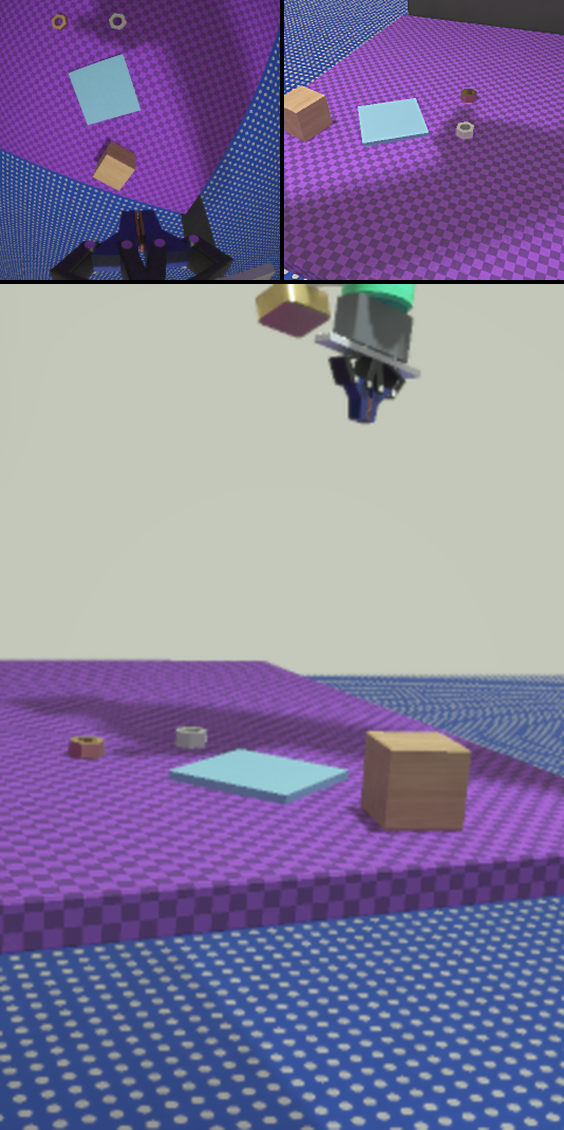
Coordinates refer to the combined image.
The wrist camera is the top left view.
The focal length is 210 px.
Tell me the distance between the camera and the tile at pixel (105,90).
34.8cm
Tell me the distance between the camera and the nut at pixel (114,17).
29.1cm
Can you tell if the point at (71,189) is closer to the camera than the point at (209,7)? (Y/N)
N
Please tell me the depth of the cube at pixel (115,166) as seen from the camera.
35.3cm
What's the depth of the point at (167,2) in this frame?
28.9cm
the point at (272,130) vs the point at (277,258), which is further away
the point at (277,258)
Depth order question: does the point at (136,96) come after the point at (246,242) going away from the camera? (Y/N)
N
